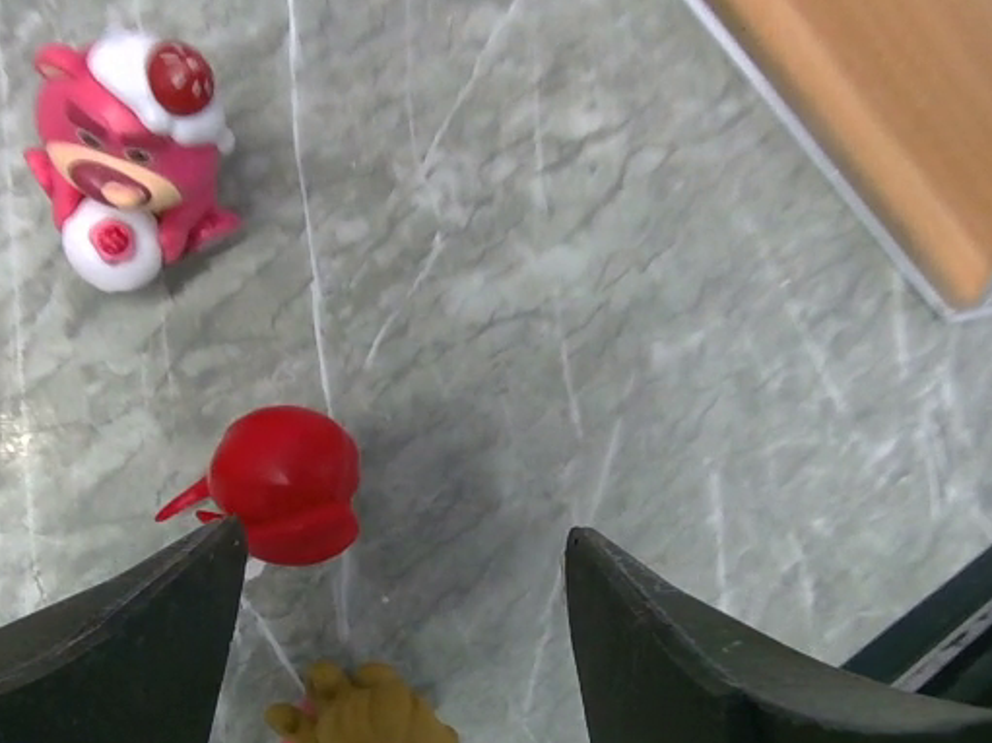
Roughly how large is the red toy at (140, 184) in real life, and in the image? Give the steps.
Physical span: about 5.1 cm
Edge pixels: (96, 43), (165, 264)
Span in pixels = sqrt((165 - 96)^2 + (264 - 43)^2) = 232 px
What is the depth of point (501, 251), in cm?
23.1
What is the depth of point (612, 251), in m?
0.24
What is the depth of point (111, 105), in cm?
14.6
